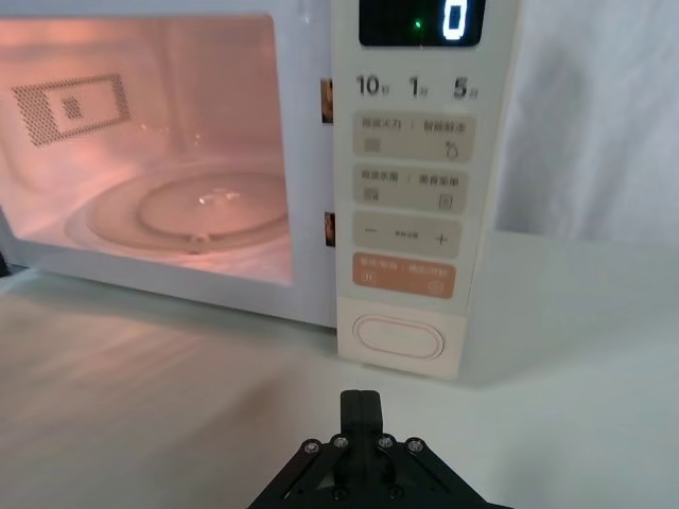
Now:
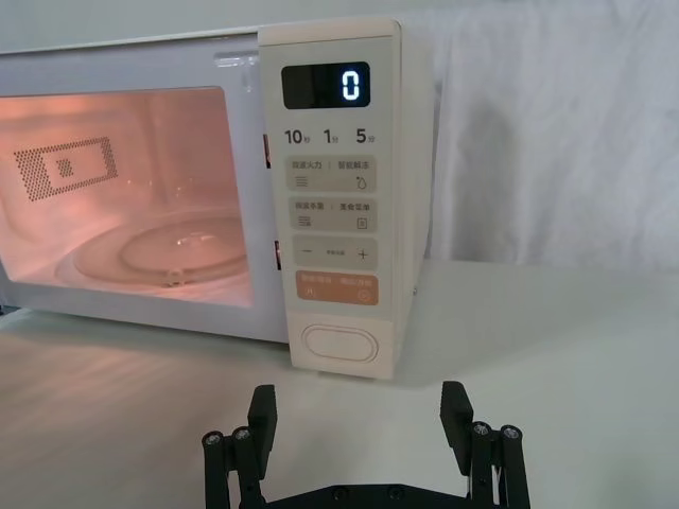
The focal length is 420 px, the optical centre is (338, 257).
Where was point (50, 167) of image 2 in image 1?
[54, 106]
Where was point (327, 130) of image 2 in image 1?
[414, 78]
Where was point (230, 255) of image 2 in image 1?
[260, 218]
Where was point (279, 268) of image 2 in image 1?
[331, 246]
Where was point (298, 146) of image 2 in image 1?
[373, 98]
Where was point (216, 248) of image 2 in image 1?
[244, 209]
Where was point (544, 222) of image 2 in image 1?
[607, 192]
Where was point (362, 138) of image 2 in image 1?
[461, 91]
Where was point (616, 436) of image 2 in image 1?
out of view
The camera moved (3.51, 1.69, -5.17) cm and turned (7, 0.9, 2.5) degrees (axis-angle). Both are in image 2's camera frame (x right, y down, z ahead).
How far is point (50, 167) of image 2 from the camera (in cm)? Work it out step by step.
Match in image 1: (54, 106)
Lens distortion: small
Without the rotation = (54, 106) rotated by (-7, -0.9, -2.5) degrees = (49, 173)
Disparity in y = 173 - 167 = 6 px, too small to triangulate
Estimated depth ≈ 47.7 cm
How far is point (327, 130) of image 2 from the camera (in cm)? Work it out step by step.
Match in image 1: (414, 78)
Lens distortion: small
Without the rotation = (414, 78) rotated by (-7, -0.9, -2.5) degrees = (398, 133)
Disparity in x = 398 - 327 = 71 px
Pixels from centre = 398 - 338 = 60 px
Depth = (focal length × move right - pixels from centre × move ahead) / disparity = (420 × 3.51 - 60 × (-5.17)) / 71 = (1474.2 - (-310.2)) / 71 = 1784.4 / 71 = 25.1 cm
